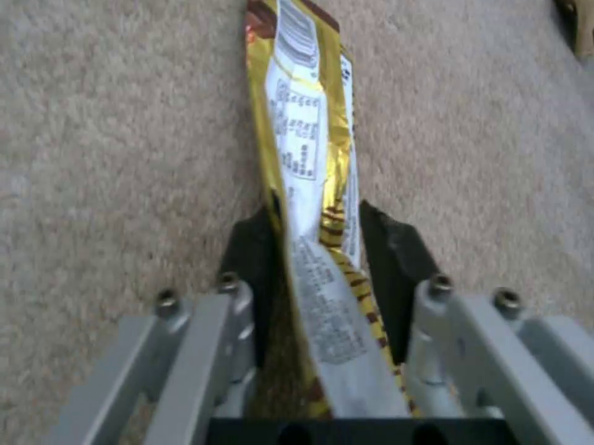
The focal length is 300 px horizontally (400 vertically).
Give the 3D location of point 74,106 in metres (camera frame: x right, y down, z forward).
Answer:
(-0.090, -0.035, 0.120)

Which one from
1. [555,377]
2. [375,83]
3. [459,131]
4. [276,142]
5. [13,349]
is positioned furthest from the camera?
[459,131]

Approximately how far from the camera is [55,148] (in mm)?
113

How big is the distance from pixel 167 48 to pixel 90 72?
0.036 meters

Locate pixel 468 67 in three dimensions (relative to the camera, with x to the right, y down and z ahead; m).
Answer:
(0.172, -0.118, 0.300)

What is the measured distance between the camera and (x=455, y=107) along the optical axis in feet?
0.863

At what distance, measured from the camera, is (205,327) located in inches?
2.76

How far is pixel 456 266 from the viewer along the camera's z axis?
0.651ft

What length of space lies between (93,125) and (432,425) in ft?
0.456

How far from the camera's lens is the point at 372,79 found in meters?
0.219

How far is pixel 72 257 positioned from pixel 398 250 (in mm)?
112

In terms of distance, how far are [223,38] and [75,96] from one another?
77 mm

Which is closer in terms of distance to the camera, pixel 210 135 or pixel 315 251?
pixel 315 251

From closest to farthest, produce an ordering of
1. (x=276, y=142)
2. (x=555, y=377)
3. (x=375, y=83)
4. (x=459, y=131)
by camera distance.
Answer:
1. (x=555, y=377)
2. (x=276, y=142)
3. (x=375, y=83)
4. (x=459, y=131)

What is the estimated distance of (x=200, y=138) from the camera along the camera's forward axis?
0.141m

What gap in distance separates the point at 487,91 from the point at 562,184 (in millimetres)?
115

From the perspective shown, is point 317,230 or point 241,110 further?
point 241,110

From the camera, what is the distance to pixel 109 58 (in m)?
0.133

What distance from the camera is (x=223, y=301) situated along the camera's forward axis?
0.077m

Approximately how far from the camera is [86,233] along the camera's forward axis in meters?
0.109

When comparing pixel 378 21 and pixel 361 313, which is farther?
pixel 378 21

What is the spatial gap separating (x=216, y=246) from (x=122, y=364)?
66 mm

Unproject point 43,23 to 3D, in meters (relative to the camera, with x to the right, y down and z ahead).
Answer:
(-0.106, -0.062, 0.124)
